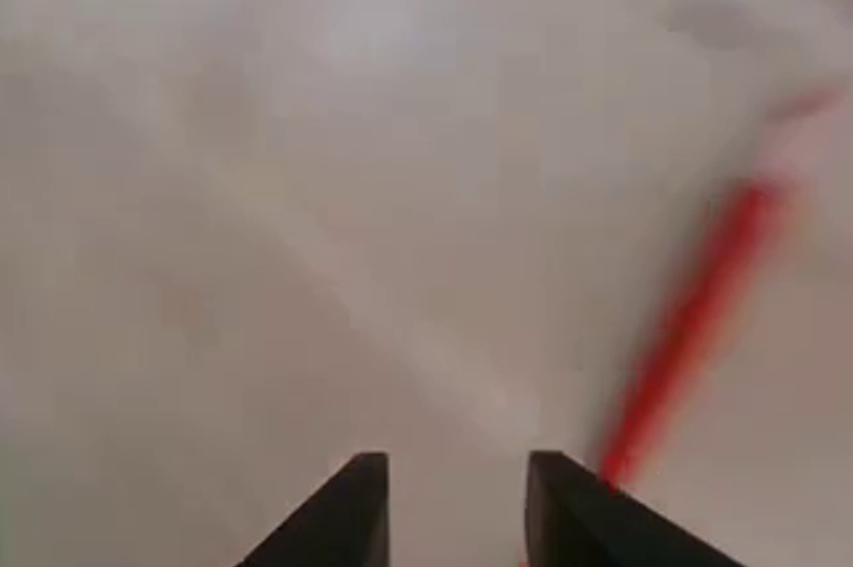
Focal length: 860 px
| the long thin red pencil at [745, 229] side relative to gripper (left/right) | Right |
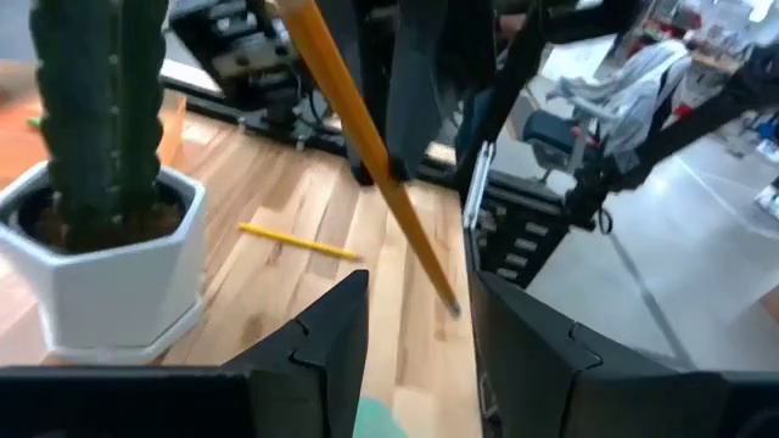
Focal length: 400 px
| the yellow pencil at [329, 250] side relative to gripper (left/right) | Left |
